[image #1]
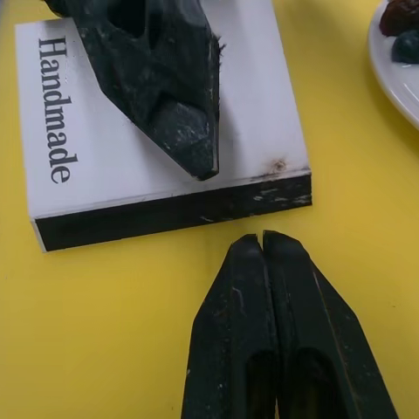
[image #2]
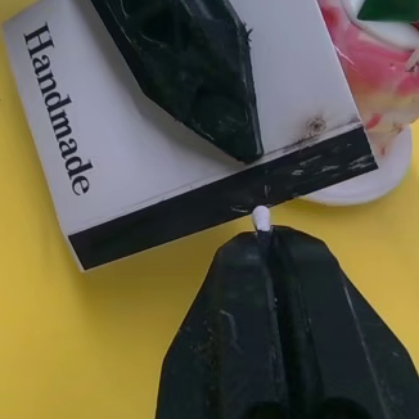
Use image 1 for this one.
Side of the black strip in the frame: left.
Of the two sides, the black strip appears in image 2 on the right.
